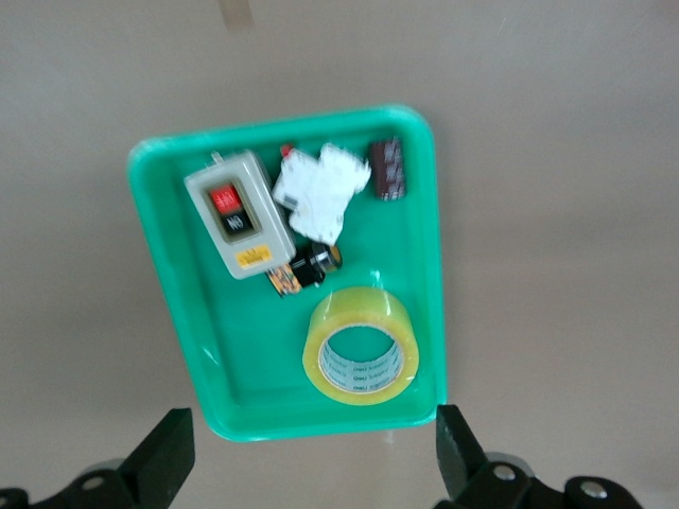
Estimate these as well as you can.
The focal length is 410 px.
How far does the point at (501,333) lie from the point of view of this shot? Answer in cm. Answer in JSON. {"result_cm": 43.6}
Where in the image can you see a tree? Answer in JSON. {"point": null}
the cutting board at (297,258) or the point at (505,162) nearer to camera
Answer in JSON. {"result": null}
